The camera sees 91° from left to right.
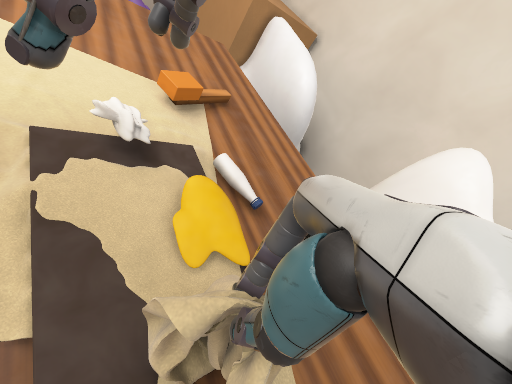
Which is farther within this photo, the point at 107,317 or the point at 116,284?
the point at 116,284

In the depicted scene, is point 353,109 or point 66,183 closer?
point 66,183

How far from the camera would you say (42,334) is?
8.49 inches

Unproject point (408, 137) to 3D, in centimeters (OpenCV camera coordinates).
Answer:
(71.5, -25.6, 117.3)

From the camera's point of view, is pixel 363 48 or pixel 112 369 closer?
pixel 112 369

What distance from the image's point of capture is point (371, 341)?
44.6 cm

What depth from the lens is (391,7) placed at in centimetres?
122.1

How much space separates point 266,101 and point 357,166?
0.61 m

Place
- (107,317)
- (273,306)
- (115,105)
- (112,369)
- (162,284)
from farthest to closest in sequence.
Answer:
(115,105) → (162,284) → (107,317) → (112,369) → (273,306)

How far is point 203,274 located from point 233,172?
220 millimetres

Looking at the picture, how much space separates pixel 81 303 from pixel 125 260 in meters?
0.06

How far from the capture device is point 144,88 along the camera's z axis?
0.57 metres

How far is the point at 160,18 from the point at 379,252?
27.2 cm

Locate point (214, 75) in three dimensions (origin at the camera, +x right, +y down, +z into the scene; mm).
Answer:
(-137, -385, 827)

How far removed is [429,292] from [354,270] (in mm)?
25

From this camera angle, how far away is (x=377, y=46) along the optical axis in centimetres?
127.2

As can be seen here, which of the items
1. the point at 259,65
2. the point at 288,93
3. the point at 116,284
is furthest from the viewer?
the point at 259,65

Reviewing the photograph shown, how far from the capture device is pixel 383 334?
7.6 centimetres

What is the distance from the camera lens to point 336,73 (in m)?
1.44

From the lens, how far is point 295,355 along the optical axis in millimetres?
112

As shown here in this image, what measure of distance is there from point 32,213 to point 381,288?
0.34m

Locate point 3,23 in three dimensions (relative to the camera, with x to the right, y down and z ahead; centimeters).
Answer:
(-46.2, -30.8, 45.8)

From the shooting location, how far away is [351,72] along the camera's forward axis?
4.515ft
